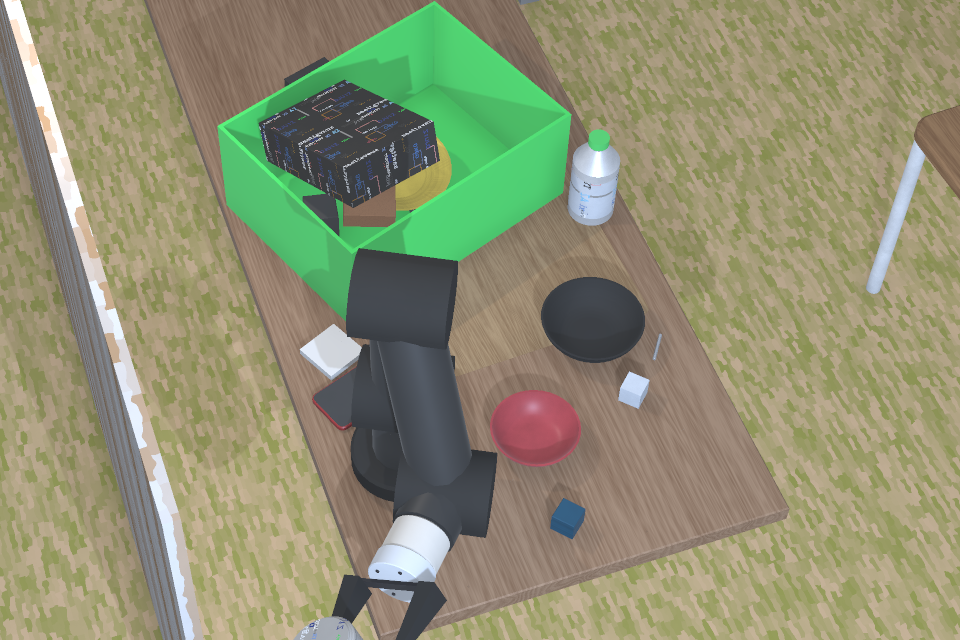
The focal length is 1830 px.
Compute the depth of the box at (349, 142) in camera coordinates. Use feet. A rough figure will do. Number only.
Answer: 8
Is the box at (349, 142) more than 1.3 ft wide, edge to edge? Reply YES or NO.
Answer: NO
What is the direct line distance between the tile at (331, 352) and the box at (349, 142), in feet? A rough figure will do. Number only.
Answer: 1
